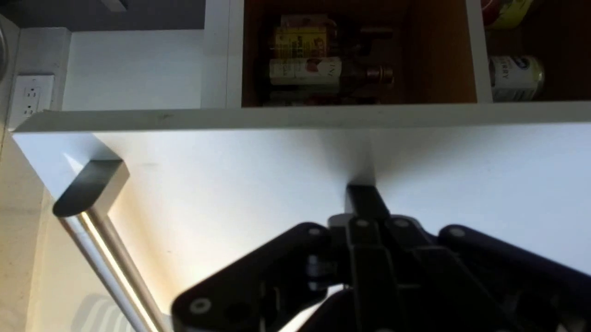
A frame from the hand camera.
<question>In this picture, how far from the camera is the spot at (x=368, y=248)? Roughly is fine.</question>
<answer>around 0.10 m</answer>
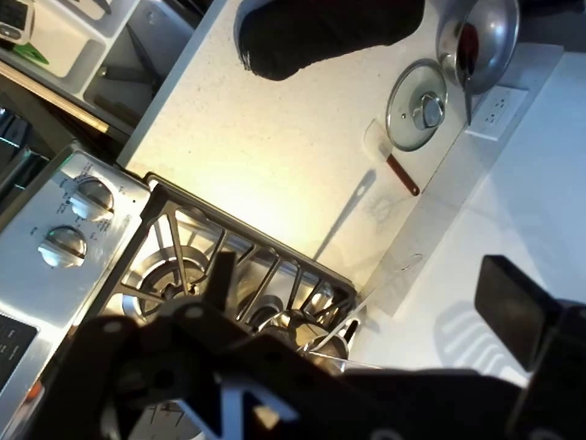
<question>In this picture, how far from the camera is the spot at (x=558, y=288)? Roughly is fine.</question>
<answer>around 0.82 m</answer>
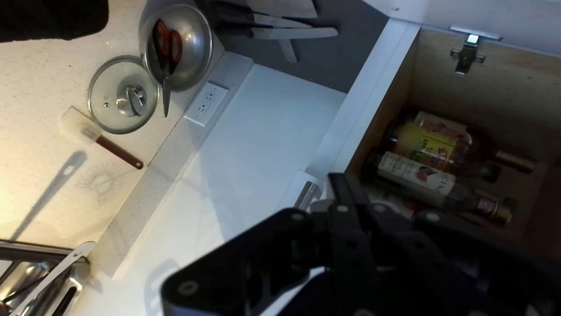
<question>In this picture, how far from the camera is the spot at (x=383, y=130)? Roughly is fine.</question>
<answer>around 0.56 m</answer>
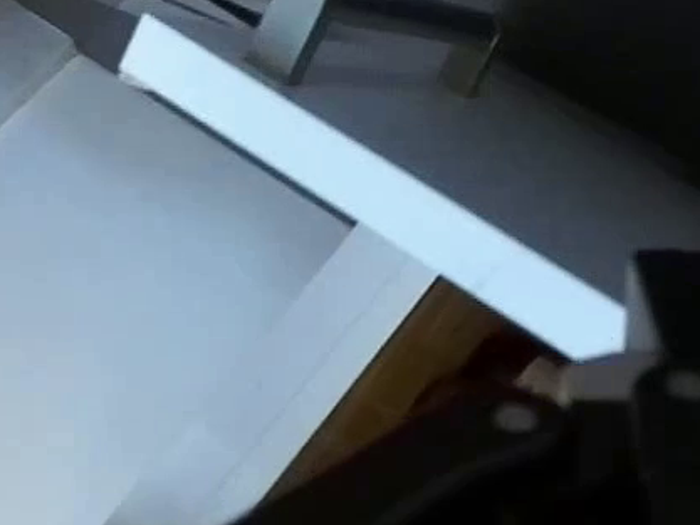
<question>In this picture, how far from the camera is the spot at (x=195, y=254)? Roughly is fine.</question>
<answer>around 0.98 m</answer>
